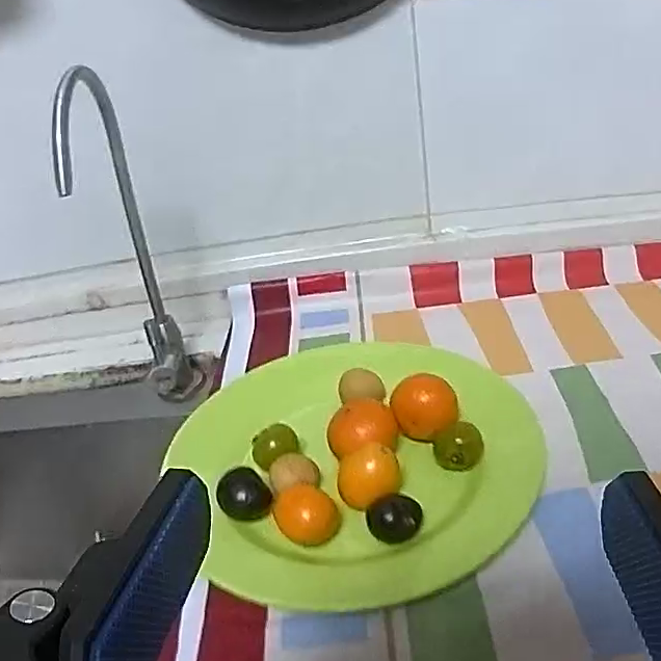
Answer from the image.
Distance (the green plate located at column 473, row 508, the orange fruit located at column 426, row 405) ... 6.9 cm
